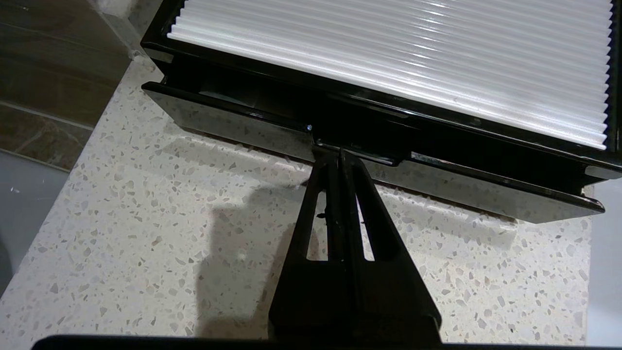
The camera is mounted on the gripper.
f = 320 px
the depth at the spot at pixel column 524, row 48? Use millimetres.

145 mm

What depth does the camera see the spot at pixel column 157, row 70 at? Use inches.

8.7 in

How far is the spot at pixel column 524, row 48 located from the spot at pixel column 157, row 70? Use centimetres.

21.8 cm

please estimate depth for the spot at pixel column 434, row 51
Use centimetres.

14.4 cm

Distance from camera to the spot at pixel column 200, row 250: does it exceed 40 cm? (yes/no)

No

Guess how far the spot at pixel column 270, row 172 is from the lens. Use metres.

0.198 m

